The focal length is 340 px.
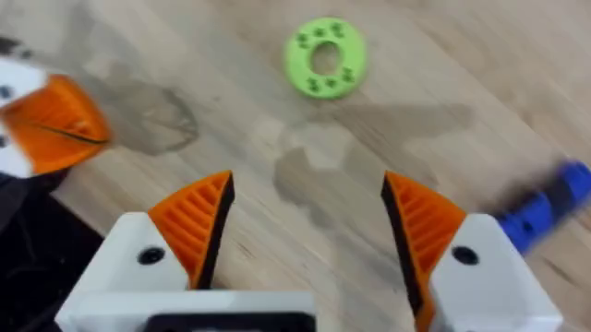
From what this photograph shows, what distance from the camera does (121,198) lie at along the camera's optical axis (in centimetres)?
44.9

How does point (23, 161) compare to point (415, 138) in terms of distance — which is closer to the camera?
point (23, 161)

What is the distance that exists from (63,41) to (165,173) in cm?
20.5

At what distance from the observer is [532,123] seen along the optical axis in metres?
0.397

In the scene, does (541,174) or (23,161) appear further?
(541,174)

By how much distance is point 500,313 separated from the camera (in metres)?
0.105

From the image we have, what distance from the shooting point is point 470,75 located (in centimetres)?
39.1

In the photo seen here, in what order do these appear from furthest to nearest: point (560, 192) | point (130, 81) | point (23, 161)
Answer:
point (130, 81), point (560, 192), point (23, 161)

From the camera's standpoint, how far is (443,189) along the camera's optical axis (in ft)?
1.373

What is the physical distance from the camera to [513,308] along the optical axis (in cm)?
10.6

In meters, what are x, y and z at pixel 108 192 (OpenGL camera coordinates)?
(-0.254, -0.041, -0.449)

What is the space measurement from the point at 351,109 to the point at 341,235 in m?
0.162

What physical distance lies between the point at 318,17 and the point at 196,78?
0.535 ft

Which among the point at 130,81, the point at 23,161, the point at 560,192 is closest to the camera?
the point at 23,161

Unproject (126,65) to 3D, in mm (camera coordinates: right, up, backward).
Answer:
(-215, 118, -417)

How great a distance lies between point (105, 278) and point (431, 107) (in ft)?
1.237

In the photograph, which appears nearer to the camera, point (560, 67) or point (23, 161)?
point (23, 161)

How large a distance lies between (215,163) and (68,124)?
18.7cm

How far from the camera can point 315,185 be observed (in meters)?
0.428

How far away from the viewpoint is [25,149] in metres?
0.258

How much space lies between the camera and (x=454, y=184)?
417 mm

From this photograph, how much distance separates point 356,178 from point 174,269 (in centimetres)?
32.7

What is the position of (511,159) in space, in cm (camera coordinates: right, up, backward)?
(25.4, 0.3, -40.6)
